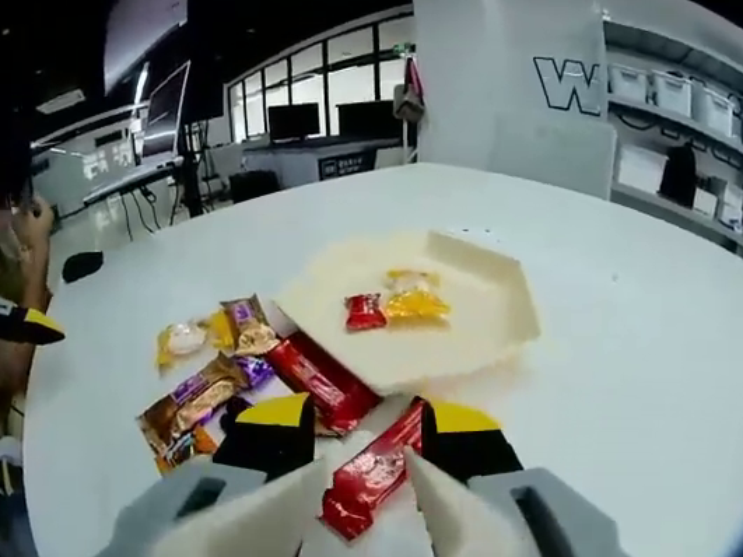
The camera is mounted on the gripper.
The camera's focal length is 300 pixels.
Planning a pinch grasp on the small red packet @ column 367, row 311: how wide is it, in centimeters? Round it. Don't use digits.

Three centimetres.

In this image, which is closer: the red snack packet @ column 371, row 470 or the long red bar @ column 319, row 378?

The red snack packet.

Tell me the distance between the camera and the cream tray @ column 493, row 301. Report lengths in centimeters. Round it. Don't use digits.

Twenty-five centimetres.

